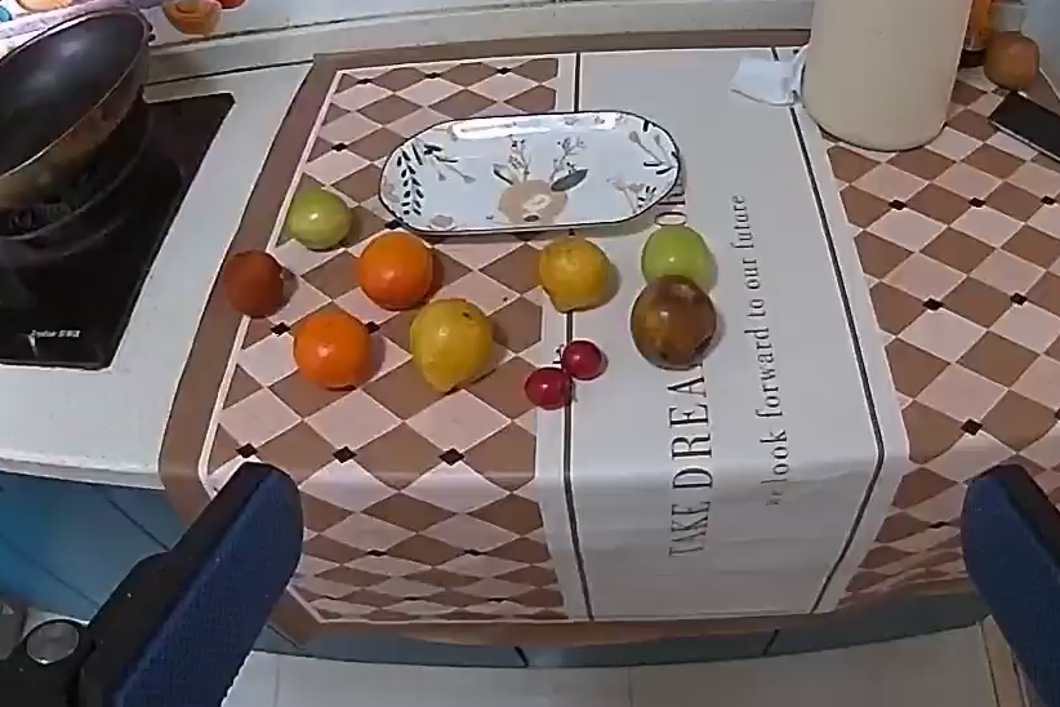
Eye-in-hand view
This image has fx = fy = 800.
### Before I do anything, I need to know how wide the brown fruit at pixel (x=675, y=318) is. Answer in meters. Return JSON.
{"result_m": 0.064}

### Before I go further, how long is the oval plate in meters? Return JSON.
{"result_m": 0.282}

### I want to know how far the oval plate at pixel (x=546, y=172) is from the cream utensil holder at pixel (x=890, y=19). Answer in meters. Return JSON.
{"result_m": 0.351}

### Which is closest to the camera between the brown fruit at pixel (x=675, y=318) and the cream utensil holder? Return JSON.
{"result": "brown fruit"}

